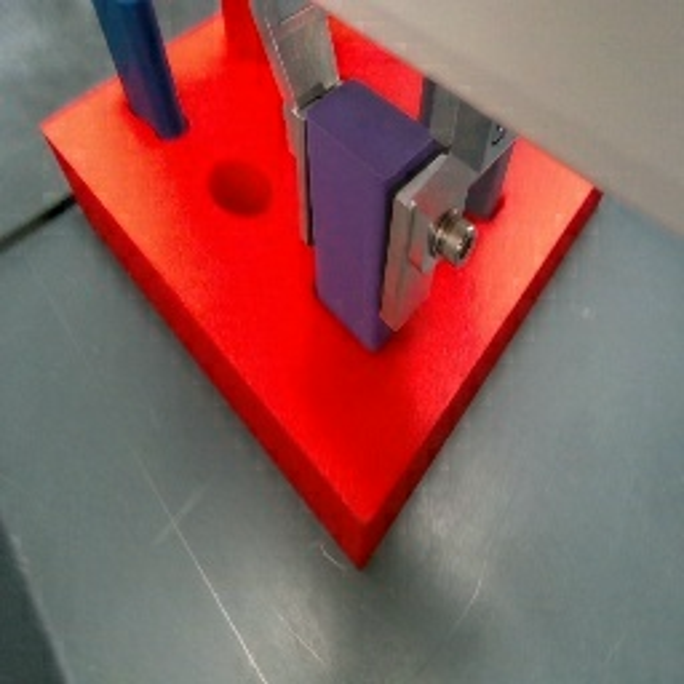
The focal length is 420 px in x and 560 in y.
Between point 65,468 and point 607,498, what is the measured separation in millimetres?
250

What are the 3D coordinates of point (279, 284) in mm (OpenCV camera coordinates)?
(-23, -19, 176)

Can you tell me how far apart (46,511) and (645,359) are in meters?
0.299

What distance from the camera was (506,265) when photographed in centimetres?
18.0

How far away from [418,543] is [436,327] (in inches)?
2.78

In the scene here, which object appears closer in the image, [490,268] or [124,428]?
[490,268]

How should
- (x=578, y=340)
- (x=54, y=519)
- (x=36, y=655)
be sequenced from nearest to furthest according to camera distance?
(x=36, y=655) → (x=54, y=519) → (x=578, y=340)

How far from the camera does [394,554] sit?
0.177m

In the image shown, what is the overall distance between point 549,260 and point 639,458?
0.267 feet

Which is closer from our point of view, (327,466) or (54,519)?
(327,466)

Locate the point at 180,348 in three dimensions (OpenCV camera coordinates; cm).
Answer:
(-8.2, 0.1, 22.3)

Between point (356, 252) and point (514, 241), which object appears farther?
point (514, 241)

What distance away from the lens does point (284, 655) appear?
0.161 meters

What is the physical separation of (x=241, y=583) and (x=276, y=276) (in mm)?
97

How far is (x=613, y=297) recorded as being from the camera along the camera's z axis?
0.772 feet

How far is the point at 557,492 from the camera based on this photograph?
0.616 ft

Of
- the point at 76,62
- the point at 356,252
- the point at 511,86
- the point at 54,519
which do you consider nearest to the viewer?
the point at 511,86

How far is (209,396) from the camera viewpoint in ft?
0.691

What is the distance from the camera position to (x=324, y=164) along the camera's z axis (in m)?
0.121

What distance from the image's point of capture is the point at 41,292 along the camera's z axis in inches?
9.46

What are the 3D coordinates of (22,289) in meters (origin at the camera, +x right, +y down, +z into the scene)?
(-0.181, -0.024, 0.241)

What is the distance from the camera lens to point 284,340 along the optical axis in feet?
0.537
